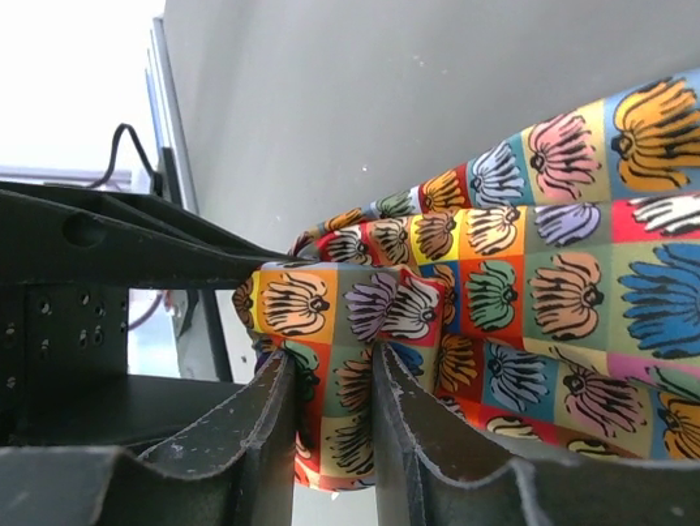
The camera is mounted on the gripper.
[request] Is it the surface at (482, 193) or the surface at (77, 139) that's farther from the camera? Use a full sentence.
[reply] In terms of distance to the camera, between the surface at (482, 193) and the surface at (77, 139) the larger belongs to the surface at (77, 139).
[request] Is it the surface at (134, 448) or the surface at (558, 210) that's closer to the camera? Use a full sentence.
[reply] Of the surface at (134, 448) and the surface at (558, 210), the camera is closer to the surface at (558, 210).
[request] Check whether the distance from the camera to the surface at (106, 31) is below 30 centimetres. True or false?
[reply] false
[request] What's the distance to the surface at (346, 520) from the camera position? Use a full sentence.
[reply] The distance from the camera to the surface at (346, 520) is 21.6 centimetres.
[request] Compute the depth of the surface at (252, 514) in camera coordinates. Use a full sentence.
[reply] From where the picture was taken, the surface at (252, 514) is about 5.9 centimetres away.
[request] How far is the surface at (106, 31) located from the surface at (77, 139)? Use a full sentence.
[reply] The 3D distance between the surface at (106, 31) and the surface at (77, 139) comes to 18.8 centimetres.
